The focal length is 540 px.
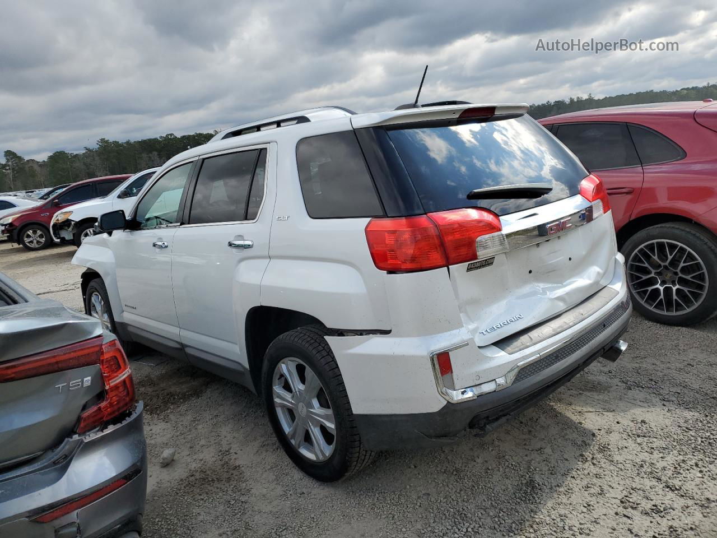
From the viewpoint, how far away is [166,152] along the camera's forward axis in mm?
42281

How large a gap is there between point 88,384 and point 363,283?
113 centimetres

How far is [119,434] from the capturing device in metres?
2.02

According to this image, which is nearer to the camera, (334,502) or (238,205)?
(334,502)

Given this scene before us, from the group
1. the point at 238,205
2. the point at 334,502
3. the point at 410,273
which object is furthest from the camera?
the point at 238,205

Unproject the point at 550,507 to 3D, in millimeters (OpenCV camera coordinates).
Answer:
(882, 1093, 2453)

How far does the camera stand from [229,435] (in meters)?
3.47

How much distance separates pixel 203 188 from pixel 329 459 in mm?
1954

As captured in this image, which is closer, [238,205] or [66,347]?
[66,347]

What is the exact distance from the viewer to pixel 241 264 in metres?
3.04

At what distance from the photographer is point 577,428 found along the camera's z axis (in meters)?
3.06

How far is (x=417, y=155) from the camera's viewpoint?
2428 mm

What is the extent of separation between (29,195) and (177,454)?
32.5 meters

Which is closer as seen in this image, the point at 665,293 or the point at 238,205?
the point at 238,205

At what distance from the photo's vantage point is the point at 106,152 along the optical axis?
70.8 metres

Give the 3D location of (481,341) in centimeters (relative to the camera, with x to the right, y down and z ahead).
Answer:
(53, 31, 229)

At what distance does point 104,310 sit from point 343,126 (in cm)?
350

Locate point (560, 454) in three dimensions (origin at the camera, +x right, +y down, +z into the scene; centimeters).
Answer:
(107, 98, 284)

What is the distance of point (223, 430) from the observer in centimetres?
354

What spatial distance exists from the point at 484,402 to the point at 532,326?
479 mm

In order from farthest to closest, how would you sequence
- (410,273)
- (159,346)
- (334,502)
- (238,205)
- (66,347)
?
(159,346) → (238,205) → (334,502) → (410,273) → (66,347)

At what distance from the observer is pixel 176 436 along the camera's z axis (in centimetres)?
355

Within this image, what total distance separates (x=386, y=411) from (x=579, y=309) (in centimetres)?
116
